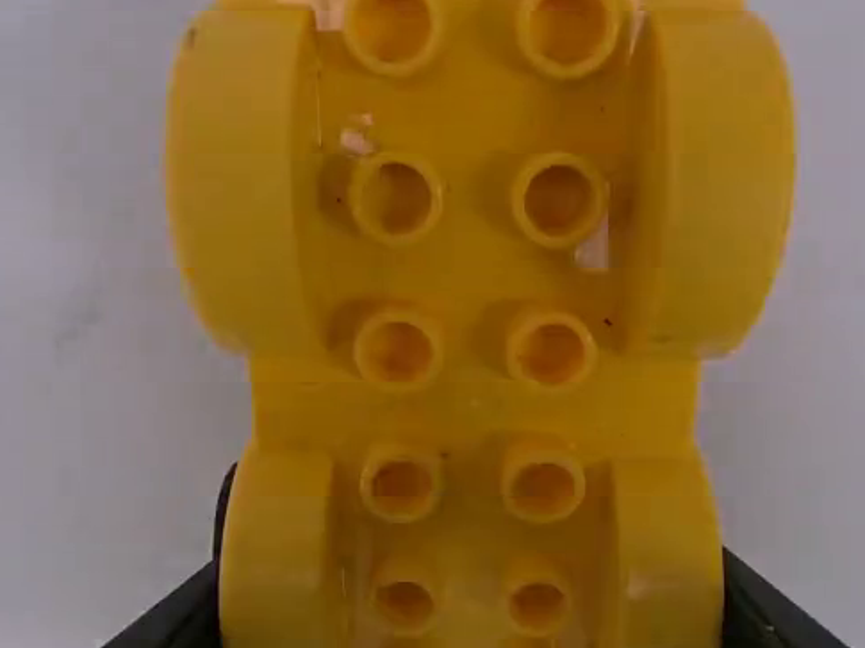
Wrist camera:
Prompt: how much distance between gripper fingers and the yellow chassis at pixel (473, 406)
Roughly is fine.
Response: 30 mm.

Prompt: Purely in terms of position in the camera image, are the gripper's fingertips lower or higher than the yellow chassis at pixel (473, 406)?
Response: Lower.

